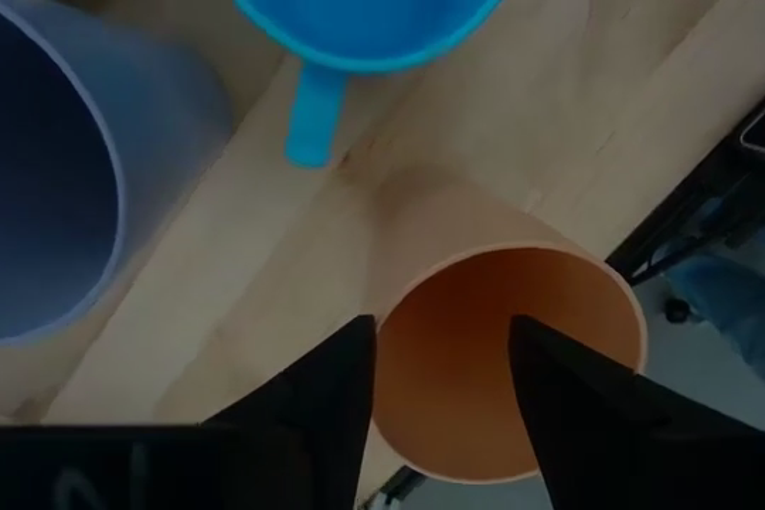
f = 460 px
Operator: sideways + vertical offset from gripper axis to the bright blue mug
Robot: left 3.8 cm; up 8.1 cm
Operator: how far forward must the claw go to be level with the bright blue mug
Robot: 12.1 cm
